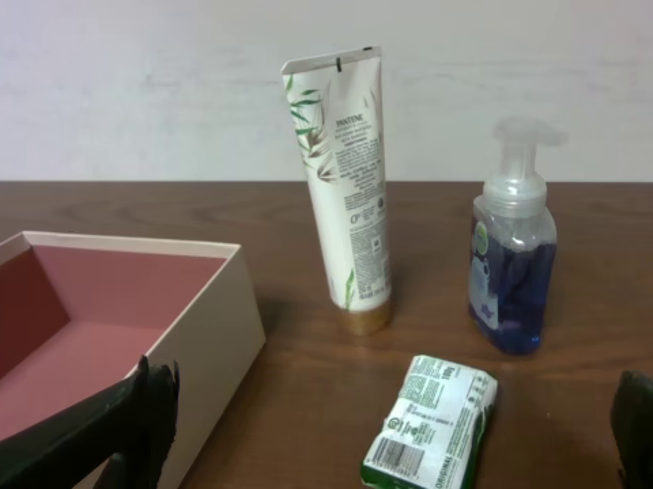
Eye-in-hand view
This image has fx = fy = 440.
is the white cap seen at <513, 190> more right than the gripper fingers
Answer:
yes
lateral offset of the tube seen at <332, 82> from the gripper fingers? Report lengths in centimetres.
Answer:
3.8 cm left
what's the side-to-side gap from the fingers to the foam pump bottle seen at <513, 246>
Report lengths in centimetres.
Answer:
7.7 cm right
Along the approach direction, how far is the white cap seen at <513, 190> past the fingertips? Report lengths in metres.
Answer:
0.204 m
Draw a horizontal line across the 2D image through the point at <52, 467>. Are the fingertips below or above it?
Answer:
above
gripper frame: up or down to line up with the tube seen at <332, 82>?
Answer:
up
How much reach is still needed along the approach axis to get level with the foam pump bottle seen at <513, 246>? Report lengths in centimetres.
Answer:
18.8 cm
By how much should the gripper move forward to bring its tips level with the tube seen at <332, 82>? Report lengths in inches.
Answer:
8.4 in
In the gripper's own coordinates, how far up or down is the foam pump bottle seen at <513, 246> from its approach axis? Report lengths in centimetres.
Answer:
5.0 cm down
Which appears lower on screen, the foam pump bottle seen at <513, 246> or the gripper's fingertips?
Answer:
the gripper's fingertips
